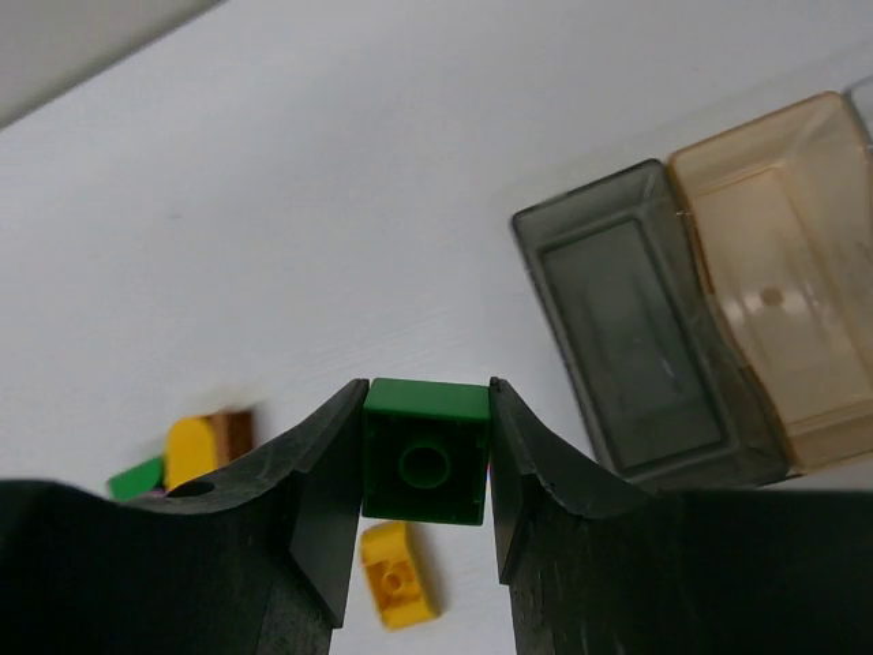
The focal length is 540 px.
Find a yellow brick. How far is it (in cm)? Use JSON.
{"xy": [392, 572], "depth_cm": 32.0}
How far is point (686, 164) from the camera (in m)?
0.266
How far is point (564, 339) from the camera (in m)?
0.326
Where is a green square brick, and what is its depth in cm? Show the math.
Location: (426, 429)
Opposite edges: (418, 521), (429, 382)
Span in the image = √((429 − 418)² + (521 − 382)²) = 139 px
True span ≈ 3.5 cm
Depth = focal length × true span / span in the image = 540 × 3.5 / 139 = 13.6 cm
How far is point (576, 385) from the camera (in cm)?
32.3
